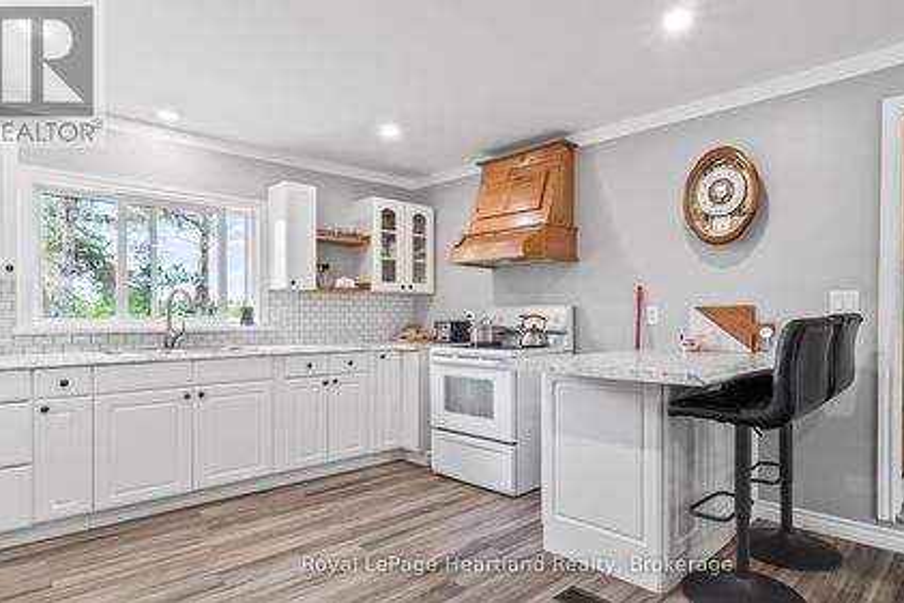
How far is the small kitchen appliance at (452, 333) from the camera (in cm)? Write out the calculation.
Edge pixels: (433, 330), (470, 330)
True size ≈ 30.6 cm
Size in pixels = 470 - 433 = 37 px
Focal length ≈ 550 px
Distance from the camera = focal length * true size / size in pixels = 550 * 30.6 / 37 = 454.9 cm
